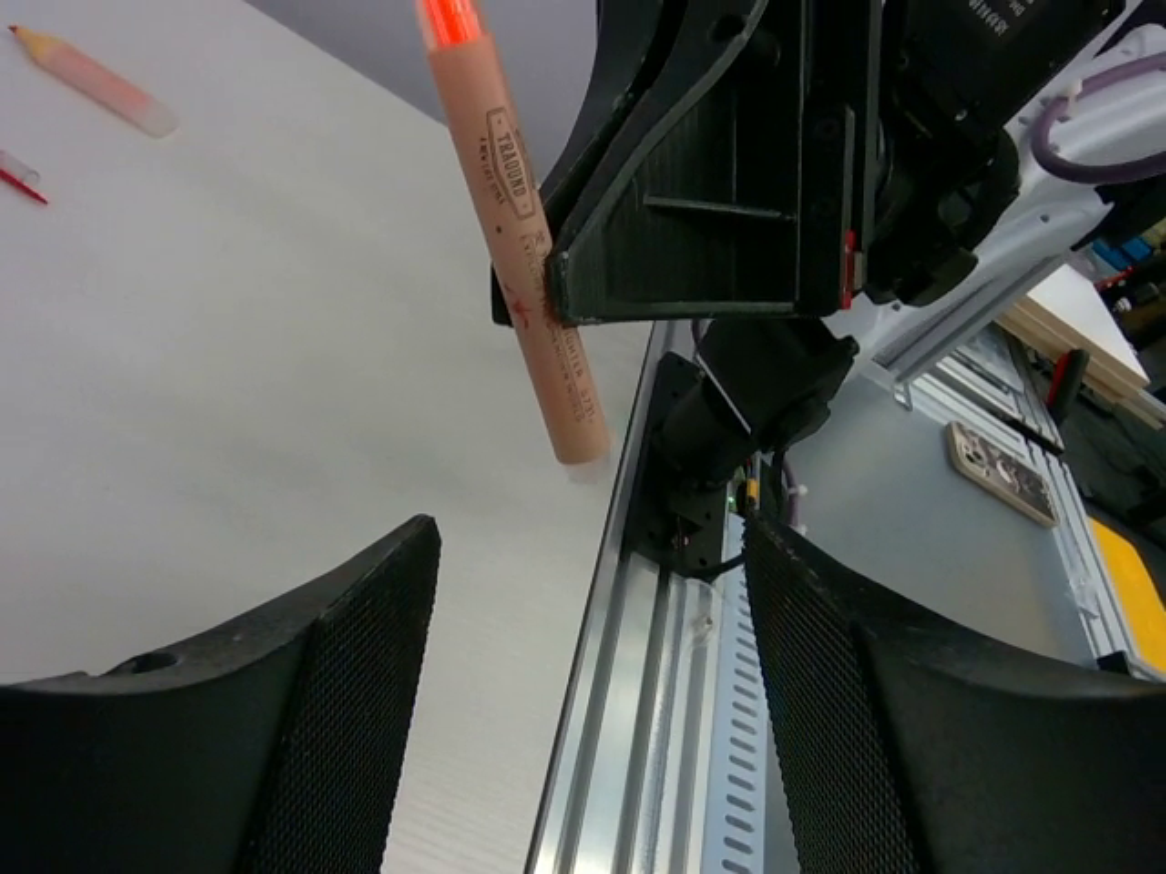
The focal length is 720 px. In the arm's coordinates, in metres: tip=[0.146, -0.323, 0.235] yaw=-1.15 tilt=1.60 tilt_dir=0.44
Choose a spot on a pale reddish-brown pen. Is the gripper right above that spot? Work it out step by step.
Pale reddish-brown pen: at (463, 53)
Where the gripper would land: (348, 803)
Offset right in the picture ≈ -0.053 m, ignoring height (the point only appears right of the landing spot because of the viewpoint)
Offset up in the picture ≈ 0.029 m
Picture right, in the arm's axes = (cos(yaw), sin(yaw)) = (cos(-1.15), sin(-1.15)) = (0.408, -0.913)
Picture up, in the arm's axes = (-sin(yaw), cos(yaw)) = (0.913, 0.408)
Move = offset right · picture right + offset up · picture up = -0.053 · (0.408, -0.913) + 0.029 · (0.913, 0.408) = (0.005, 0.060) m
New position = tip + move = (0.146, -0.323) + (0.005, 0.060) = (0.151, -0.263) m
Length of the move = √(0.005² + 0.060²) = 0.060 m
Lined up (within 0.02 m)? 0.060 ≥ 0.02, so no
